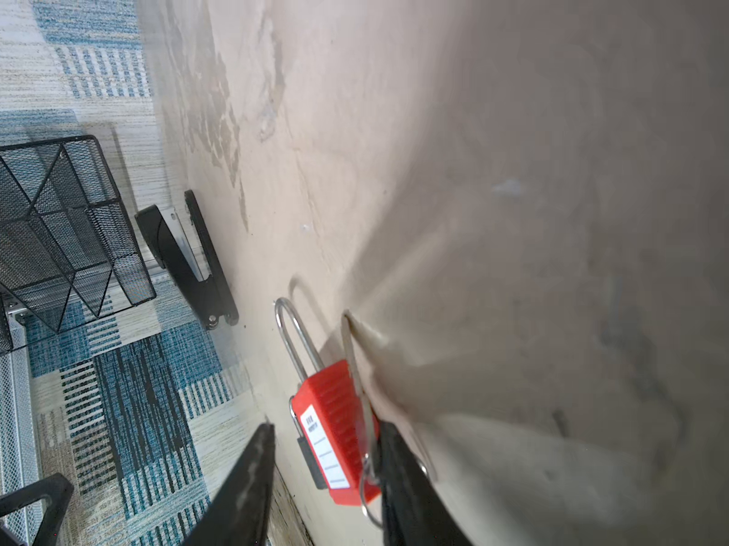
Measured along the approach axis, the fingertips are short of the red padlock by 2.4 cm.
